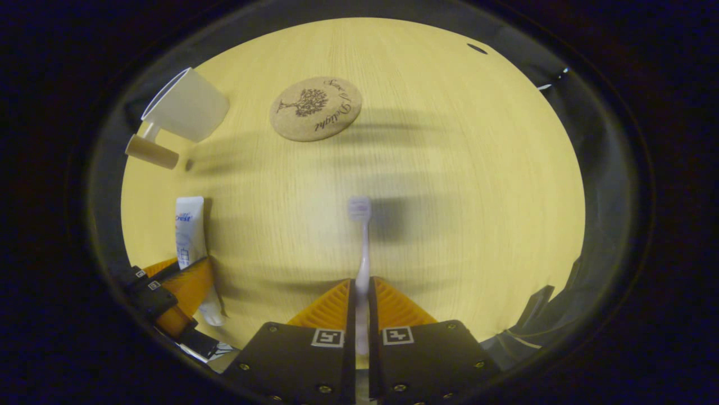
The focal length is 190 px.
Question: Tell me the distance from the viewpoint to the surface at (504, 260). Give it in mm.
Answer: ~165 mm

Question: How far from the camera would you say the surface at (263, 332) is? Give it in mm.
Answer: ~66 mm

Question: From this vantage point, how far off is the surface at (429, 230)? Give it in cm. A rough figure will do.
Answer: ~17 cm

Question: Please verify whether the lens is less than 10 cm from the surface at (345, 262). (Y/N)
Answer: N

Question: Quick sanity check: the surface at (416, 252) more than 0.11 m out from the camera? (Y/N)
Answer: Y

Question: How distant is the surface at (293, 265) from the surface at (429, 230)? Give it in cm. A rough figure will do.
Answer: ~14 cm

